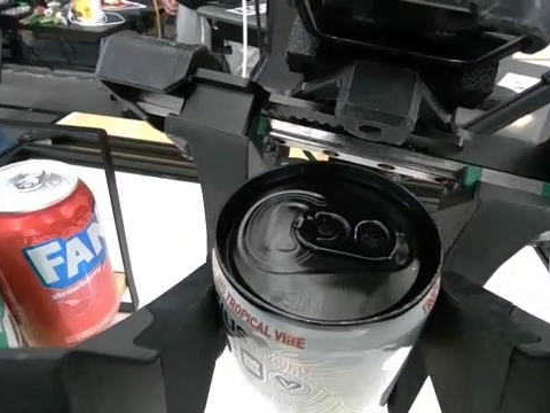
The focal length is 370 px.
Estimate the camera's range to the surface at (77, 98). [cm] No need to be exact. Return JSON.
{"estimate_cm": 263}
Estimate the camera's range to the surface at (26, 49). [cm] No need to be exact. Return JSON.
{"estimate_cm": 303}
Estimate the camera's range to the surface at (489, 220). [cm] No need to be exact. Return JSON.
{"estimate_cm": 11}
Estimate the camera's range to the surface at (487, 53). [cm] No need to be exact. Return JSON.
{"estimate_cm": 10}
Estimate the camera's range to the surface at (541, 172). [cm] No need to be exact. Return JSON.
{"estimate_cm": 12}
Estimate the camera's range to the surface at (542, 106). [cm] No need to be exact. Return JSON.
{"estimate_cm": 42}
